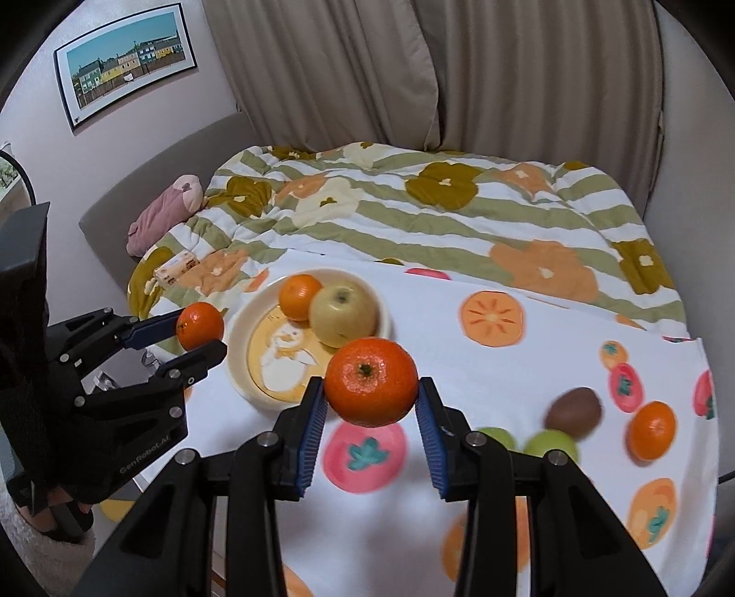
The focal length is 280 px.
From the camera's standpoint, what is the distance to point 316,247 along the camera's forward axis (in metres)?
0.781

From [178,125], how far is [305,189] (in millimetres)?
860

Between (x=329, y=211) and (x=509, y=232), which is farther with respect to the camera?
(x=329, y=211)

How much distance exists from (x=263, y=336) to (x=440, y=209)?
0.685 meters

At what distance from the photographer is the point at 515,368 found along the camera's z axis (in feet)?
0.866

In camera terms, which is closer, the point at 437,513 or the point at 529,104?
the point at 437,513

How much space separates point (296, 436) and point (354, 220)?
0.797 m

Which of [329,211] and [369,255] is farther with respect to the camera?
[329,211]

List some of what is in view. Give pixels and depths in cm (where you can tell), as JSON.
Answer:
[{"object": "kiwi", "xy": [574, 411], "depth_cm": 19.1}, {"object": "fruit-print cloth", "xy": [506, 391], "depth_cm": 25.1}, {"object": "plate", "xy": [239, 340], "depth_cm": 33.0}, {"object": "loose tangerine", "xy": [653, 430]}]

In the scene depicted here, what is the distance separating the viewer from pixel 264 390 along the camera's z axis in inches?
11.51

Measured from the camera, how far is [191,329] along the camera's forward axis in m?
0.160

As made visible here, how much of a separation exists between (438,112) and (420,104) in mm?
78

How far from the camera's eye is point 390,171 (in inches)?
39.99

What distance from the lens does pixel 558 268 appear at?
21.80 inches

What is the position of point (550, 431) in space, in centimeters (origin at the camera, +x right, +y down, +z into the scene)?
(15.1, 9.7, 18.3)

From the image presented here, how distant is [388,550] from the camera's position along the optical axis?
17.6 centimetres

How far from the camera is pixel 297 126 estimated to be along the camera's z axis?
125.6 centimetres

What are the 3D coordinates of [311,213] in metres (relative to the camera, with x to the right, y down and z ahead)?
(-0.186, -0.336, 0.888)
